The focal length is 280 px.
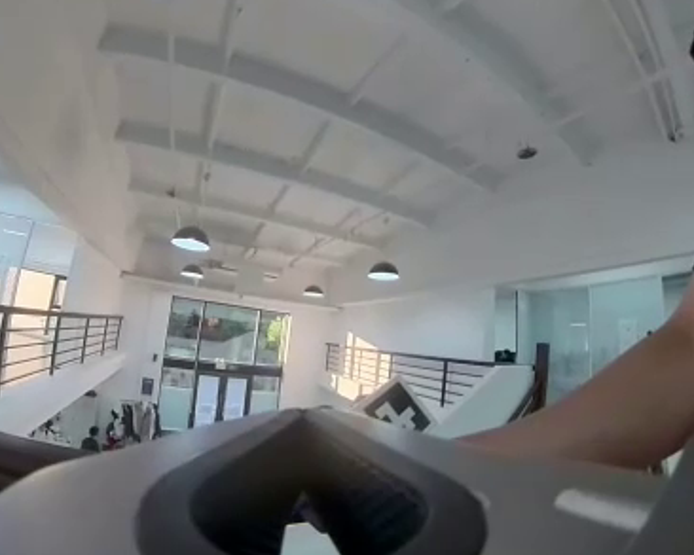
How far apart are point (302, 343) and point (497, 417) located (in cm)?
523.5

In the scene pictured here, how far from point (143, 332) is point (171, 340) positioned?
0.712 m

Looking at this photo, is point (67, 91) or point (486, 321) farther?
point (486, 321)

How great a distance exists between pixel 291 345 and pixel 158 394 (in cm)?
349.0

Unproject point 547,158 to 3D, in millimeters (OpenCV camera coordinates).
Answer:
(2776, -1612, 3477)

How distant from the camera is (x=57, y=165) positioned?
1.923 metres

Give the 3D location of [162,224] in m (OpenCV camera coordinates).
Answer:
(-4.077, -1.206, 5.540)

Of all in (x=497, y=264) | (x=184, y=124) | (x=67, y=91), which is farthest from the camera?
(x=497, y=264)

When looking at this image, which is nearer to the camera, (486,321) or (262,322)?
(486,321)

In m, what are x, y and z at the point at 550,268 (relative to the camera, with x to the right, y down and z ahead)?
(2.720, -0.125, 3.518)

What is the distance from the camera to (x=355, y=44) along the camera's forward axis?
2174 mm

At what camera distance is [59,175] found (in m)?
2.014

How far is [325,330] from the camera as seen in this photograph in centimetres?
754.7

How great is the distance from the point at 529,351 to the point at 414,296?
2.530 metres

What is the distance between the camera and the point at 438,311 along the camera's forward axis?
5.213 m

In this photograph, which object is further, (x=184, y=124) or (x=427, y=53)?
(x=184, y=124)

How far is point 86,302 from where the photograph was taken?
3769 mm

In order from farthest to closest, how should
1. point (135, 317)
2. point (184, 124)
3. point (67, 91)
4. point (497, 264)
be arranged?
1. point (135, 317)
2. point (497, 264)
3. point (184, 124)
4. point (67, 91)

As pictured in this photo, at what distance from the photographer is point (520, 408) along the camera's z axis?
295.9 cm

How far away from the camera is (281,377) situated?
689.4 cm

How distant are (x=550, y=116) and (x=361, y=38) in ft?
6.810

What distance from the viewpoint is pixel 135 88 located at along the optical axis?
239.4cm

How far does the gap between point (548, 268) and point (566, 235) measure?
473 millimetres
